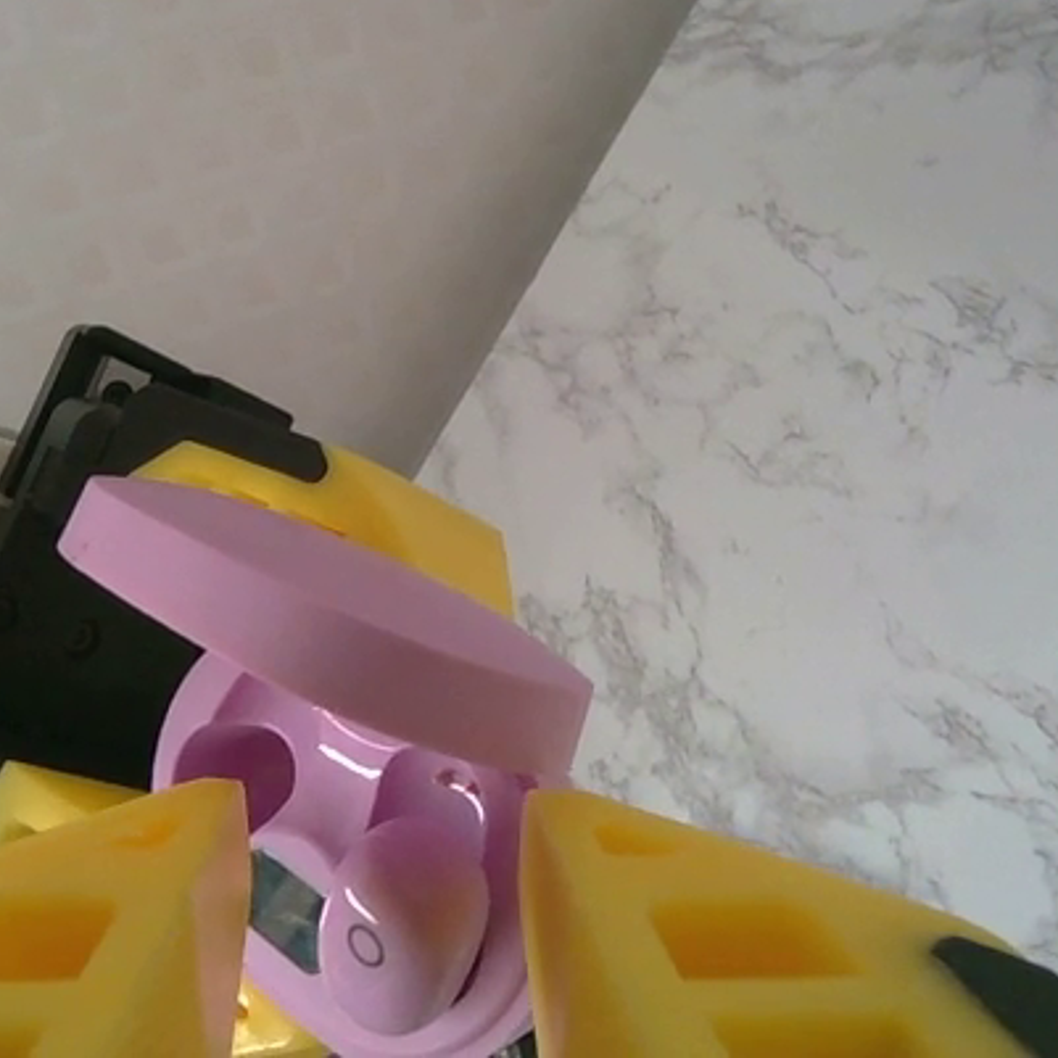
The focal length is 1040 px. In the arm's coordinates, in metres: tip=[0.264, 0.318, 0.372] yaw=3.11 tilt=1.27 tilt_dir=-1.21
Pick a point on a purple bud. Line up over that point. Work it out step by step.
Purple bud: at (407, 914)
Going straight down, the gripper lands at: (509, 857)
Offset right in the image ≈ -0.009 m
Offset up in the image ≈ -0.004 m
Image right, in the arm's axes = (cos(yaw), sin(yaw)) = (cos(3.11), sin(3.11)) = (-1.000, 0.032)
Image up, in the arm's axes = (-sin(yaw), cos(yaw)) = (-0.032, -1.000)
Move = offset right * image right + offset up * image up = -0.009 * (-1.000, 0.032) + (-0.004) * (-0.032, -1.000) = (0.009, 0.004) m
New position = tip + move = (0.264, 0.318) + (0.009, 0.004) = (0.273, 0.322) m
Length of the move = sqrt(0.009^2 + 0.004^2) = 0.010 m
Already lined up (within 0.02 m)? 0.010 < 0.02, so yes
